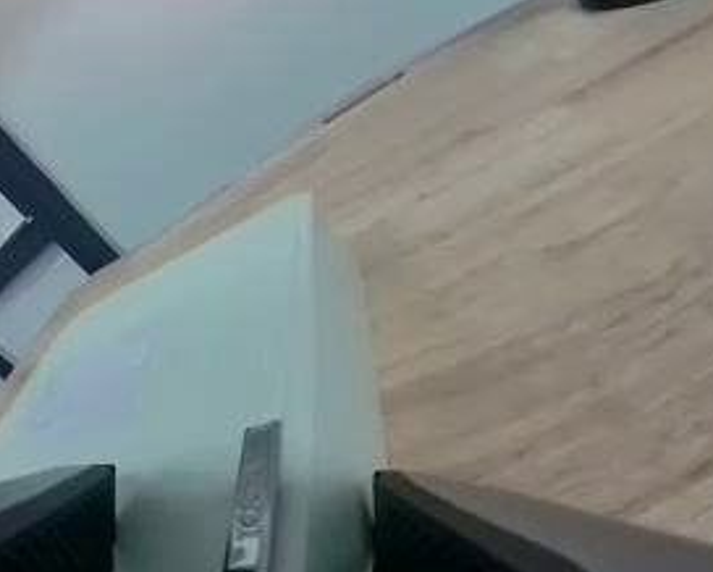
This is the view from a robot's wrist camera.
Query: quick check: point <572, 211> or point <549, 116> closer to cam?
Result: Point <572, 211>
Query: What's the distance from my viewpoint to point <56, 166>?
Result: 839 mm
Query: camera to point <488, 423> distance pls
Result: 136 mm
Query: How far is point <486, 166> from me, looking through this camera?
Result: 241 mm
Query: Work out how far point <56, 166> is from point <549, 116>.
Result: 1114 mm
